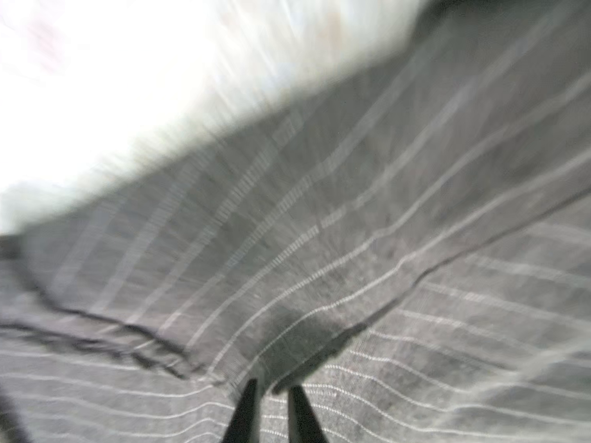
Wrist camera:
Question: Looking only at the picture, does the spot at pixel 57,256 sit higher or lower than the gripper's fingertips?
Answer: higher

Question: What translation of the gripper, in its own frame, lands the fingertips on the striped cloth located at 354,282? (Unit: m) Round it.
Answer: 0.03 m right, 0.03 m up and 0.02 m forward

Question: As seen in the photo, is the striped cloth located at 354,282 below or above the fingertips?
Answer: above

